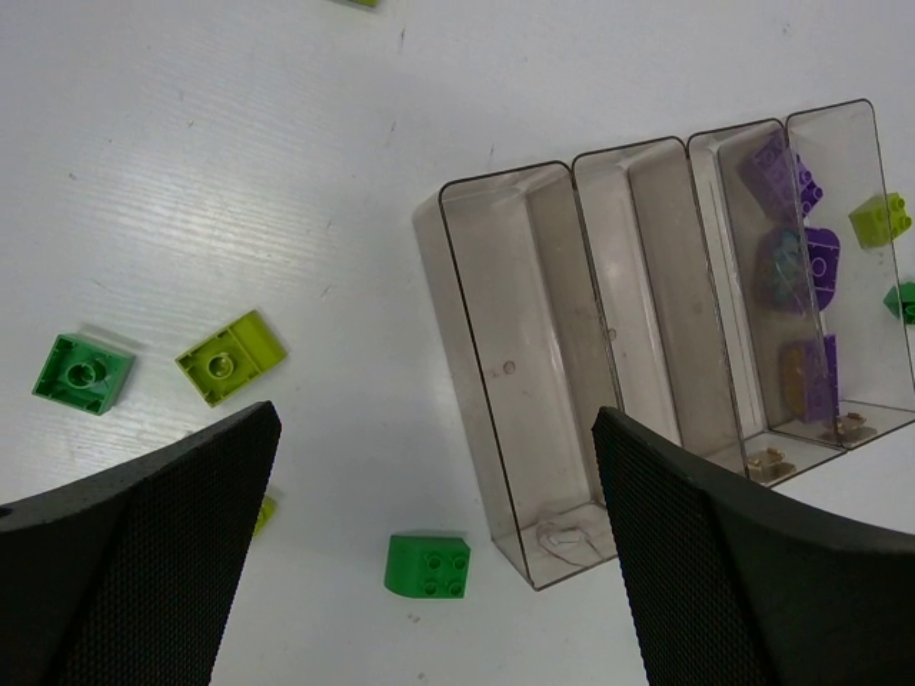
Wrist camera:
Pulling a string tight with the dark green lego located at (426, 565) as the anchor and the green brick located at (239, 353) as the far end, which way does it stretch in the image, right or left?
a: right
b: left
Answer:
b
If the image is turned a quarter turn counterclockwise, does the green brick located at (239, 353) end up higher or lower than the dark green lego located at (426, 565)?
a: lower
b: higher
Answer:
a
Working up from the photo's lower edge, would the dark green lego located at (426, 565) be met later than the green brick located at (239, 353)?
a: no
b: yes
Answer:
a
